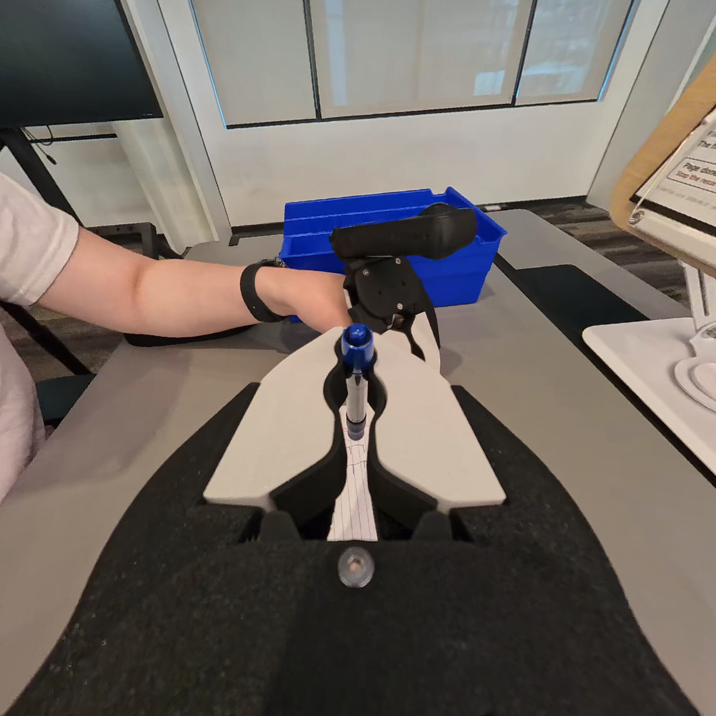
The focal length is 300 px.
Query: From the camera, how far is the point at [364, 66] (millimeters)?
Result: ~2140 millimeters.
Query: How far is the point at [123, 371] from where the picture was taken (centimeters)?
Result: ~36.8 centimeters.
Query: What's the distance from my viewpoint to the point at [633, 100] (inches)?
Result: ~92.0 inches.
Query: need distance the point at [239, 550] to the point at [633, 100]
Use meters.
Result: ~3.746 meters.
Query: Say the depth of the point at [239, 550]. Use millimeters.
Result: ~50 millimeters.
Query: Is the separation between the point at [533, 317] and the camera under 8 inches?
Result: No.
